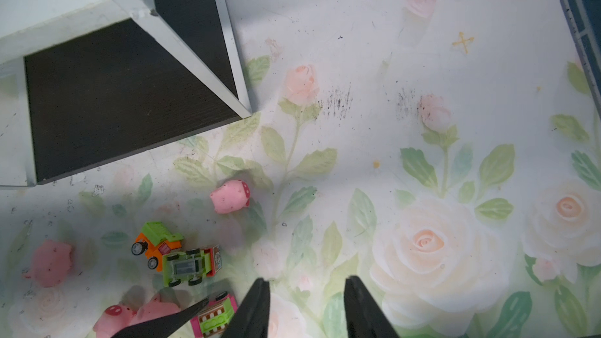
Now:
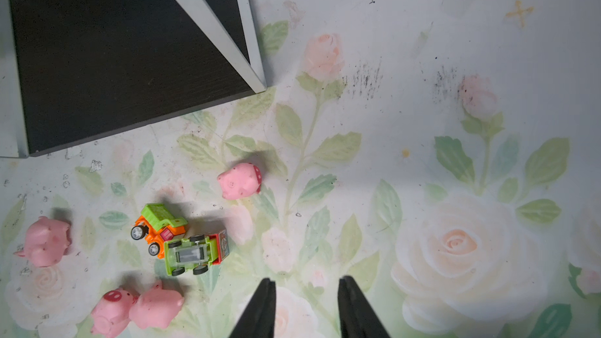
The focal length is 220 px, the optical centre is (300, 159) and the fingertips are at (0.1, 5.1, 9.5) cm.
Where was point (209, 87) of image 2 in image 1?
[201, 115]
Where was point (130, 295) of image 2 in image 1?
[129, 309]
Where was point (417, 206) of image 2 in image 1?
[389, 210]
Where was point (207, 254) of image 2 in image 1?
[202, 266]
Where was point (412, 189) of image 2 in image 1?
[384, 195]
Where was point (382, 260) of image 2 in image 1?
[361, 262]
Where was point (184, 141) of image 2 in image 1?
[180, 163]
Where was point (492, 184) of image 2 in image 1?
[452, 187]
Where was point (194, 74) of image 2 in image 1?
[188, 105]
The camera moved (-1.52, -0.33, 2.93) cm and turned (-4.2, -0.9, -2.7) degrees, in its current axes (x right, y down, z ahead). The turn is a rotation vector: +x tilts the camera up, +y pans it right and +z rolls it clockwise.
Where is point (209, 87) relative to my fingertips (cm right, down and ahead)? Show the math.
Same point in image 1: (201, 115)
Lens distortion: small
Without the rotation = (201, 115) rotated by (4.2, 0.9, 2.7) degrees = (206, 94)
Disparity in y = 94 - 87 = 7 px, too small to triangulate
Estimated depth ≈ 23.8 cm
Right of the camera ≈ -9.8 cm
Down from the camera ≈ -7.4 cm
From the fingertips = (right, down, depth) - fingertips = (-9.8, -7.4, 23.8) - (0.1, 5.1, 9.5) = (-9.9, -12.5, 14.3) cm
Between the fingers? no
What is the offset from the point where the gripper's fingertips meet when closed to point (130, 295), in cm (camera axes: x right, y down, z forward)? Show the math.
Same point in image 1: (129, 309)
Lens distortion: small
Without the rotation = (129, 309) rotated by (4.2, 0.9, 2.7) degrees = (136, 277)
Disparity in y = 277 - 295 = -18 px
Pixels from centre = 277 - 159 = 118 px
Depth = (focal length × move down - pixels from centre × move ahead) / disparity = (220 × (-0.33) - 118 × 2.93) / (-18) = (-72.6 - 345.74) / (-18) = -418.34 / (-18) = 23.2 cm
Right of the camera ≈ -18.0 cm
Down from the camera ≈ 13.3 cm
From the fingertips = (right, down, depth) - fingertips = (-18.0, 13.3, 23.2) - (0.1, 5.1, 9.5) = (-18.1, 8.2, 13.7) cm
Between the fingers? no
